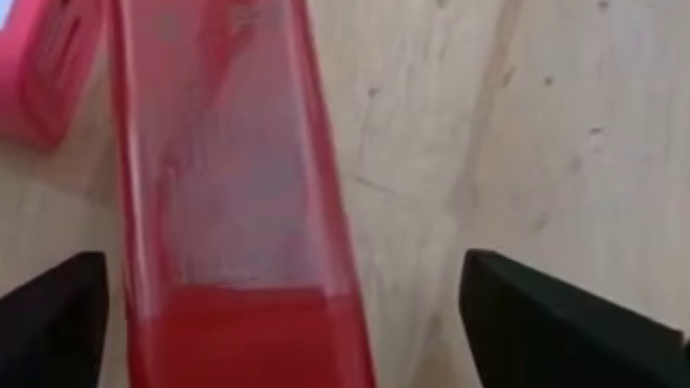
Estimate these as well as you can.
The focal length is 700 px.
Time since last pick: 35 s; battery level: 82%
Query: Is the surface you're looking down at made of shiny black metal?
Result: No, it looks like pale wood.
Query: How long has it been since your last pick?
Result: It has been 35 seconds since my last pick.
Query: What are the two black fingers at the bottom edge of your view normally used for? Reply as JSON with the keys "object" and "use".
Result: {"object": "black gripper fingers", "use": "grasping and holding objects"}
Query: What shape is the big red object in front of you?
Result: Long and rectangular
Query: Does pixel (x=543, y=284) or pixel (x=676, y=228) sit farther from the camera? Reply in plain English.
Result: pixel (x=676, y=228)
